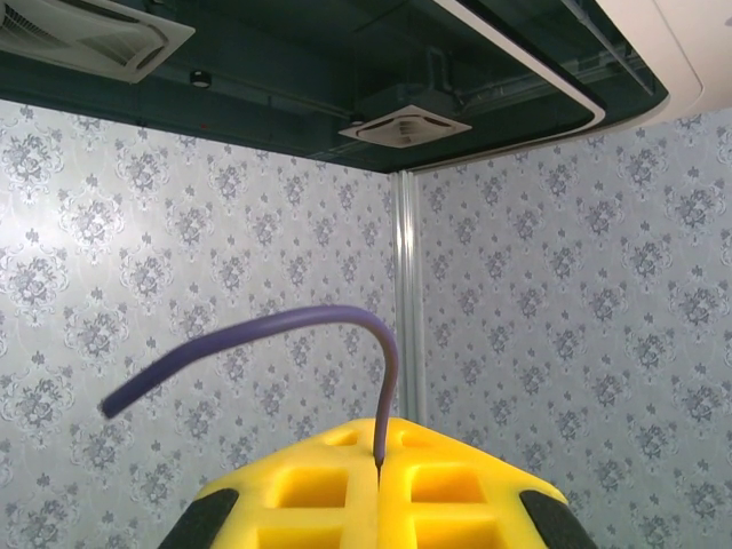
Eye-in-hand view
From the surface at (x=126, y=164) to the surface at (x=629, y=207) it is 67.1 centimetres.
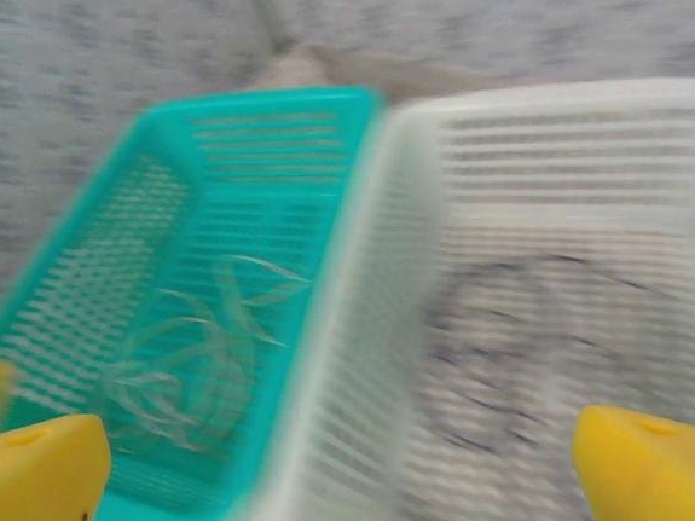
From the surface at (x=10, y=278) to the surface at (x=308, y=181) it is 40.8 centimetres.
